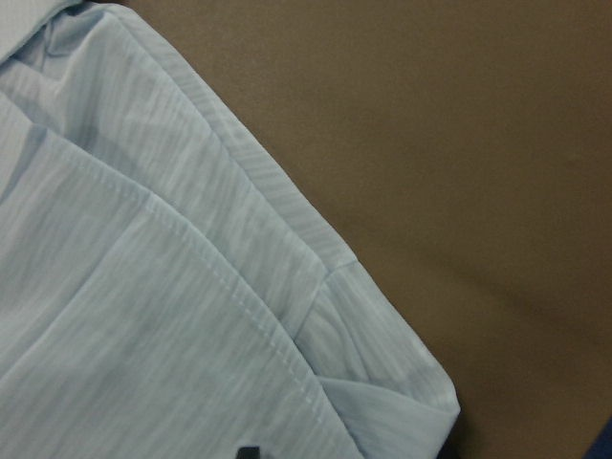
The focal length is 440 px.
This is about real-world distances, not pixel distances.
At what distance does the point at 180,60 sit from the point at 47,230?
87 mm

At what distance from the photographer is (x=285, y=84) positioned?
0.174 meters

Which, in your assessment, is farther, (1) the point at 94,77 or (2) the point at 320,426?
(1) the point at 94,77

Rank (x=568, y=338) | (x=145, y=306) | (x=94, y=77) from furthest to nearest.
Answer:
(x=94, y=77) → (x=145, y=306) → (x=568, y=338)

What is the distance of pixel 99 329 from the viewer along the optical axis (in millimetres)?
165

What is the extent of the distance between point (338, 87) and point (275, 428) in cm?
12.6

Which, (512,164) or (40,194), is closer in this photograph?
(512,164)

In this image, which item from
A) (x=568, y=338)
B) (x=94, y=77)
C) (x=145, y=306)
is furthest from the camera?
(x=94, y=77)

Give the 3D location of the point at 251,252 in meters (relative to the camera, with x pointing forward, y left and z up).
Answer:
(0.164, 0.020, -0.009)

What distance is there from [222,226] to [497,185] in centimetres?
10.0

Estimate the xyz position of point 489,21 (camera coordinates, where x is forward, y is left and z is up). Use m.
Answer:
(0.164, -0.067, 0.077)

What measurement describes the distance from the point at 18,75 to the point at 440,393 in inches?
8.49

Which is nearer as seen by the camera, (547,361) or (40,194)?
(547,361)

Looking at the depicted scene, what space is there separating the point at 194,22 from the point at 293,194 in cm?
8.8

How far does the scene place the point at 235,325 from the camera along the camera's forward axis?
0.521 ft

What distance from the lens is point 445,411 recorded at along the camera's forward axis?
14.3 centimetres

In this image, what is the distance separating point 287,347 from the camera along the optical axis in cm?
15.4

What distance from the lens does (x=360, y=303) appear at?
6.05 inches

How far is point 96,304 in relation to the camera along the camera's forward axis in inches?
6.57

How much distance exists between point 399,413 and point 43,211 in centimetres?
15.5

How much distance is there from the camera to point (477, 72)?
0.161 metres

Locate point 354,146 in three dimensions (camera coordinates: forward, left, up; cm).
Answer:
(16.5, -1.8, 3.0)

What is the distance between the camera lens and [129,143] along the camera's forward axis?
0.180 metres
